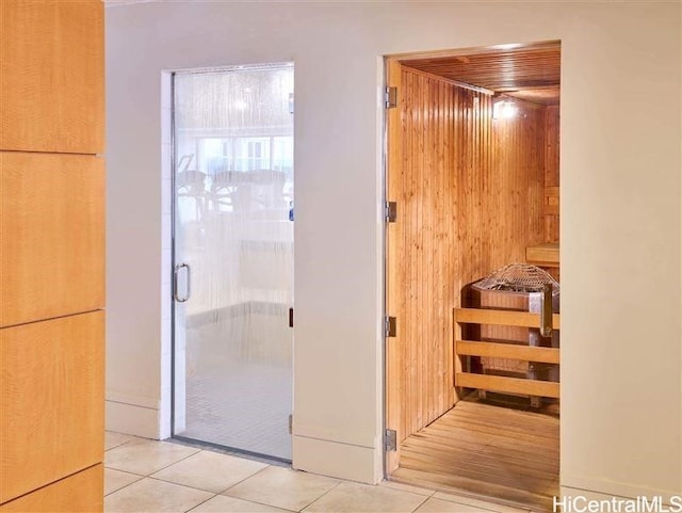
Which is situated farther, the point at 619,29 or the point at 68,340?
the point at 619,29

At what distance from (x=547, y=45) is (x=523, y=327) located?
94.3 inches

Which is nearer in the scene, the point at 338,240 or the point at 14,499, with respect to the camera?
the point at 14,499

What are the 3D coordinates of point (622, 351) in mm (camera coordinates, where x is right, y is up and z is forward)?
(1200, -404, 3523)

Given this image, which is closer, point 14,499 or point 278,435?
point 14,499

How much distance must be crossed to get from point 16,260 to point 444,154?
11.0 ft

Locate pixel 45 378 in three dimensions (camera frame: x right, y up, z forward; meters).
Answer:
(-0.91, -0.37, 2.54)

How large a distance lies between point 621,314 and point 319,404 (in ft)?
5.16

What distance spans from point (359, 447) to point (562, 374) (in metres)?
1.09

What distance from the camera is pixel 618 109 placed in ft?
11.4

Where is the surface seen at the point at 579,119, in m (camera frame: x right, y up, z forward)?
(1.02, 0.59, 3.55)

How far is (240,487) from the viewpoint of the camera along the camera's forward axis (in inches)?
159

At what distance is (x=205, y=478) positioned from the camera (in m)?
4.18

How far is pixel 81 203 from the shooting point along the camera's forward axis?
2629mm

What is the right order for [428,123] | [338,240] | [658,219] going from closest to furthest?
[658,219] < [338,240] < [428,123]

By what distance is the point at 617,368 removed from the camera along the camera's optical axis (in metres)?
3.54

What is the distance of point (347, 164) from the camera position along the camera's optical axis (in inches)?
161

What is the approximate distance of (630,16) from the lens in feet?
11.2

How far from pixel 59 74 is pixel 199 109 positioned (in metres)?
2.13

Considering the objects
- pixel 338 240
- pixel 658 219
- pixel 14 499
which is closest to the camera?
pixel 14 499

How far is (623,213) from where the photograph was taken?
3.49 meters

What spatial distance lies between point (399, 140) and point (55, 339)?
212 centimetres

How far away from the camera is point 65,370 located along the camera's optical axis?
8.56ft
